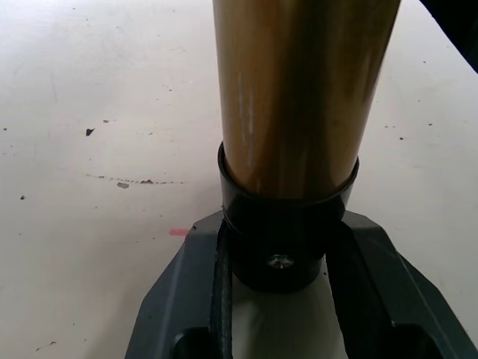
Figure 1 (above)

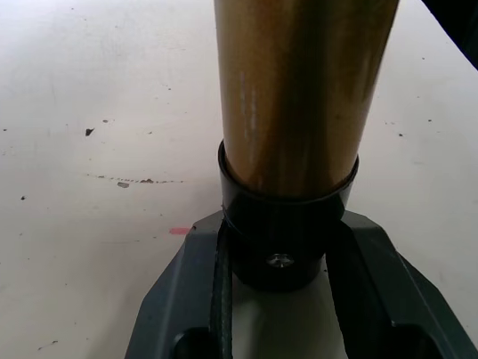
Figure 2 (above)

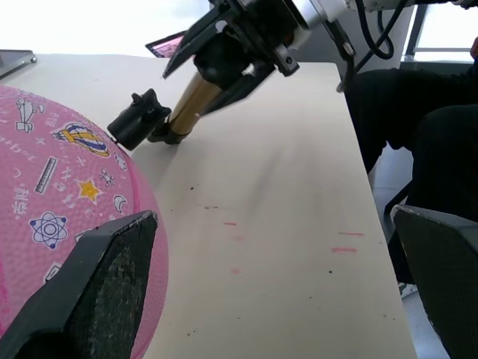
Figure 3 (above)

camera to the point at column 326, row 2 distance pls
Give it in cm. approximately 26.0 centimetres
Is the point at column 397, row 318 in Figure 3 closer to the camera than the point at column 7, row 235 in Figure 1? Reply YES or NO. NO
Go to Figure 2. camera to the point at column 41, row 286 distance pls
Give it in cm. approximately 8.9 centimetres
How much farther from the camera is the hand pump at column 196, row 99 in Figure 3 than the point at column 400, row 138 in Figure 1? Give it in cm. 21.8 centimetres
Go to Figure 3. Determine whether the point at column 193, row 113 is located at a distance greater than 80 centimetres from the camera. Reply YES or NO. NO
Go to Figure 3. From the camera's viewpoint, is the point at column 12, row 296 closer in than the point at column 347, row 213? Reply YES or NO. YES
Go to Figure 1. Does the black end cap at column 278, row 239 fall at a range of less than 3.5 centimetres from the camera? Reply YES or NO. NO
